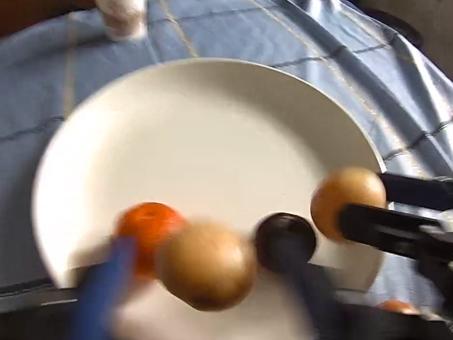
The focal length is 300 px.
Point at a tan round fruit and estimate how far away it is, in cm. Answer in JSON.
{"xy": [207, 265], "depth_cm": 13.3}
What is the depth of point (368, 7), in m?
1.224
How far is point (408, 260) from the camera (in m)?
0.186
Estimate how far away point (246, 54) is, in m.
0.349
